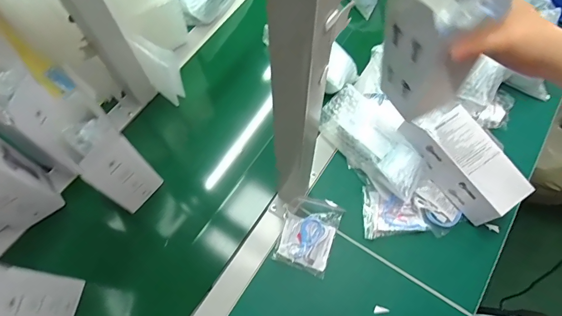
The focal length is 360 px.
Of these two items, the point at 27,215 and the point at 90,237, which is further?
the point at 90,237

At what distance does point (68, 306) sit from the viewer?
51.5cm

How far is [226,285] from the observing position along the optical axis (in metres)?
0.52

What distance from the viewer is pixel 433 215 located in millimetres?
571

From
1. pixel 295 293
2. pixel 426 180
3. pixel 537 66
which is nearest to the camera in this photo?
pixel 537 66

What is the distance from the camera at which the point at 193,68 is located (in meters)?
0.79

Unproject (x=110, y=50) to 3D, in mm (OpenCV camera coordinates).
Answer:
(-256, -162, 545)

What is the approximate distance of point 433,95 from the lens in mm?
581

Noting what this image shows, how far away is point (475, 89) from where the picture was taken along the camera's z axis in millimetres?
587

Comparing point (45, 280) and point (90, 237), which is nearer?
point (45, 280)

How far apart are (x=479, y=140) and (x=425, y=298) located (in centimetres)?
24.9

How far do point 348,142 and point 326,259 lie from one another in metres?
0.19

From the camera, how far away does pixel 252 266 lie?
537mm

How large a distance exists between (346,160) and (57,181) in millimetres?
486

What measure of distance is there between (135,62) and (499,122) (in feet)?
2.07

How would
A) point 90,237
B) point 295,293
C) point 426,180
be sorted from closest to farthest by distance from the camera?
point 295,293 < point 426,180 < point 90,237

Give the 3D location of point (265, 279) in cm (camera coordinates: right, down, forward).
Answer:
(-2.3, 18.0, 53.8)

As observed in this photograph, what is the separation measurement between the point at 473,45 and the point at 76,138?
0.46m

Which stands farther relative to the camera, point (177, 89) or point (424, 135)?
point (177, 89)

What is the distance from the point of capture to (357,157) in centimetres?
59.9

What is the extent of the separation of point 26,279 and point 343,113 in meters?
0.49

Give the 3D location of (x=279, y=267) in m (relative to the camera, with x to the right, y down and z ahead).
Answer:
(-0.002, 0.165, 0.546)

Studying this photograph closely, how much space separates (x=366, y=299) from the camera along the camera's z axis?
53.4 centimetres
